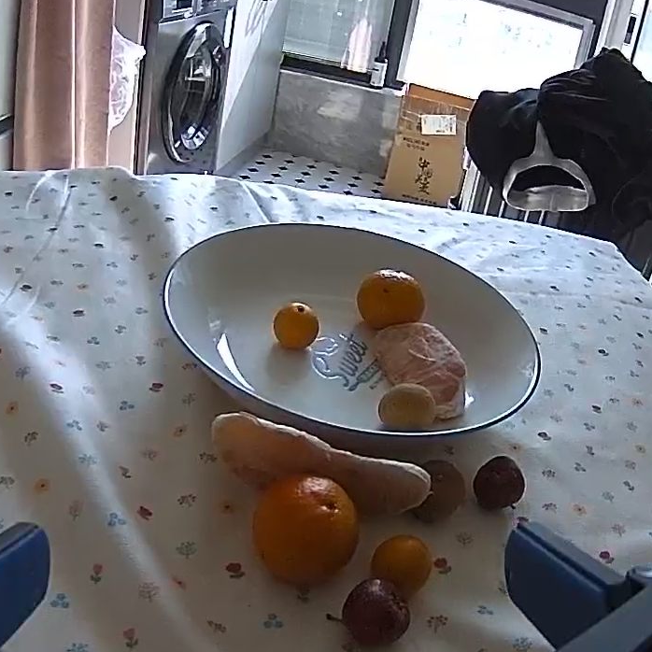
Question: Imagine looking back at the camera from the far side of the scene. Would the large orange at [304, 528] be on your left or right compared to the peeled pomelo wedge?
Answer: right

Question: A pointer held at the long pomelo segment should indicate the peeled pomelo wedge. Which way in the image does it aim horizontally, left or right?
Answer: right

